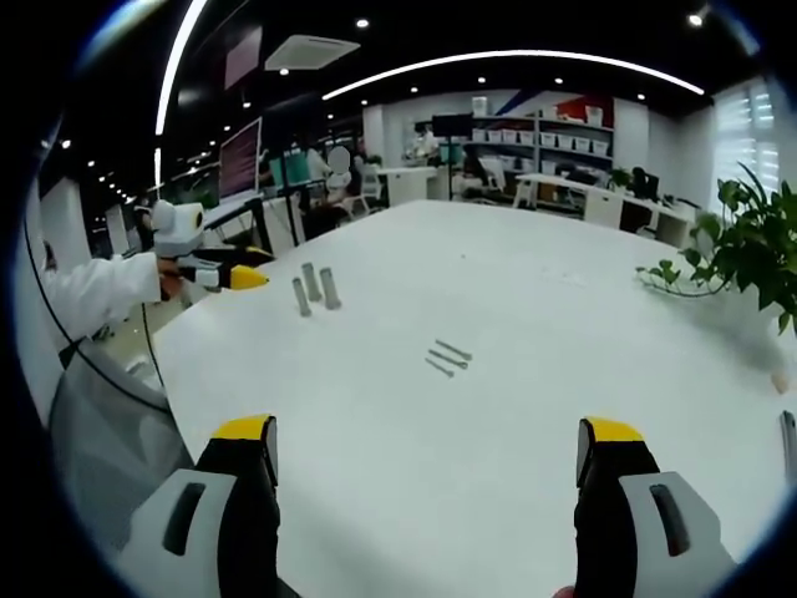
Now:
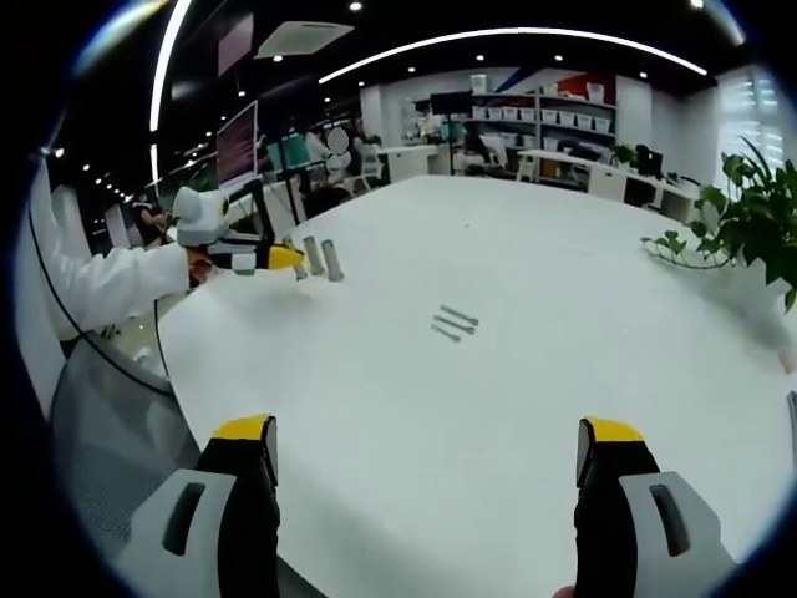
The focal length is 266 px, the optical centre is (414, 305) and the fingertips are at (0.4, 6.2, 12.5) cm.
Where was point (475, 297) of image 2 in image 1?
[468, 328]
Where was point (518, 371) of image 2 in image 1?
[509, 405]
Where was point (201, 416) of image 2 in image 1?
[195, 429]
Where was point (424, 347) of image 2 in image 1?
[417, 381]
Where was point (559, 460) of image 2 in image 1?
[552, 477]
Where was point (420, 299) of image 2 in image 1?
[414, 330]
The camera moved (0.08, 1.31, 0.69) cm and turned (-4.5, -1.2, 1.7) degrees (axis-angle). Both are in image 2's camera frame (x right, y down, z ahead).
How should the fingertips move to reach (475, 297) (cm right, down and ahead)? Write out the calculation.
In image 1: (468, 328)
Lens distortion: small
Without the rotation = (468, 328) rotated by (4.5, 1.2, -1.7) degrees = (474, 305)
Parallax in y = 305 - 297 = 8 px, too small to triangulate
Estimated depth ≈ 33.5 cm
Right of the camera = (x - centre x) * depth / focal length = (475 - 414) * 33.5 / 266 = 7.7 cm
Down from the camera = (y - centre y) * depth / focal length = (297 - 305) * 33.5 / 266 = -1.0 cm
Offset = (right, down, depth) - fingertips = (7.7, -1.0, 33.5) - (0.4, 6.2, 12.5) = (7.3, -7.2, 21.0) cm
Is that point where the fingertips would close? no
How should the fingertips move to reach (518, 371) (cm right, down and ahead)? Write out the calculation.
In image 1: (509, 405)
Lens distortion: small
Without the rotation = (509, 405) rotated by (4.5, 1.2, -1.7) degrees = (515, 380)
Parallax in y = 380 - 371 = 9 px, too small to triangulate
Estimated depth ≈ 23.4 cm
Right of the camera ≈ 9.9 cm
Down from the camera ≈ 6.3 cm
Offset = (right, down, depth) - fingertips = (9.9, 6.3, 23.4) - (0.4, 6.2, 12.5) = (9.5, 0.1, 10.9) cm
Is that point where the fingertips would close? no
